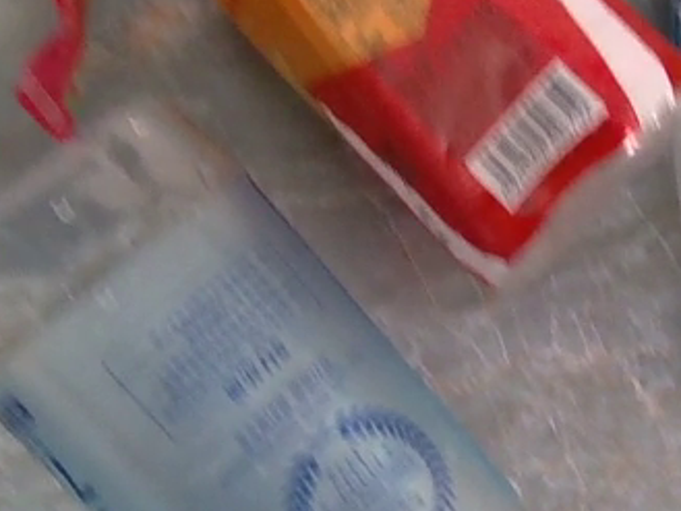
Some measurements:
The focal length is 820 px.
Estimate how far from the lens pixel (290, 495) is.
Answer:
130 millimetres
Depth-wise, pixel (71, 38) or pixel (54, 168): which comes first?
Answer:
pixel (54, 168)
Work out how far pixel (218, 509) is from the camera's viewpoint.
Answer:
128 millimetres
For this image, determine the depth of pixel (251, 185).
Answer:
144 millimetres
At what distance from the camera does pixel (421, 123) appear?
Answer:
151 millimetres
What depth would a depth sensor at the camera report for pixel (237, 158)?
Answer:
194 millimetres
